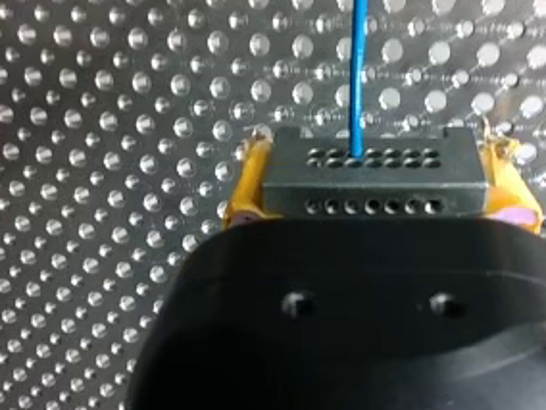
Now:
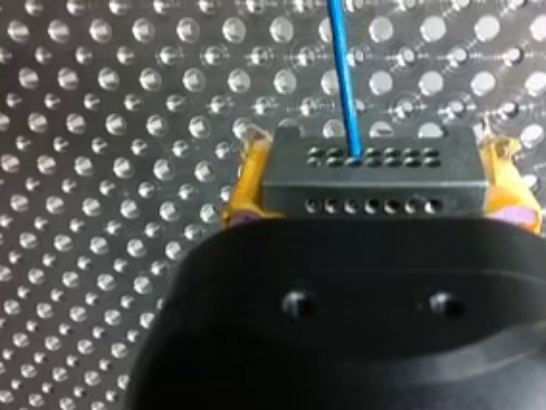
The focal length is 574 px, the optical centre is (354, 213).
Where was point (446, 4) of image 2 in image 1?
[452, 32]
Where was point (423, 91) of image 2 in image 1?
[428, 107]
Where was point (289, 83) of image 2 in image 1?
[305, 95]
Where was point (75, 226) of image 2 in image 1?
[100, 215]
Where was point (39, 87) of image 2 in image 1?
[76, 86]
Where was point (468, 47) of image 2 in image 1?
[470, 71]
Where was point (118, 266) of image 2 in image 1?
[136, 255]
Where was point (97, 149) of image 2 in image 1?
[125, 146]
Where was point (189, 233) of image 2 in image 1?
[205, 228]
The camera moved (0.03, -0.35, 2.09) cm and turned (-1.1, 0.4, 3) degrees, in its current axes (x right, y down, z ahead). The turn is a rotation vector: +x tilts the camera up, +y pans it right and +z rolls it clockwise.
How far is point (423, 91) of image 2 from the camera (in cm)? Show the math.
Same point in image 1: (428, 107)
Lens distortion: small
Without the rotation = (428, 107) rotated by (1.1, -0.4, -3) degrees = (418, 92)
Parallax in x = 418 − 423 = -5 px, too small to triangulate
Depth by eye ≈ 22.9 cm
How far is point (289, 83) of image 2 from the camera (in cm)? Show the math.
Same point in image 1: (305, 95)
Lens distortion: small
Without the rotation = (305, 95) rotated by (1.1, -0.4, -3) degrees = (294, 86)
Parallax in x = 294 − 289 = 5 px, too small to triangulate
Depth by eye ≈ 23.8 cm
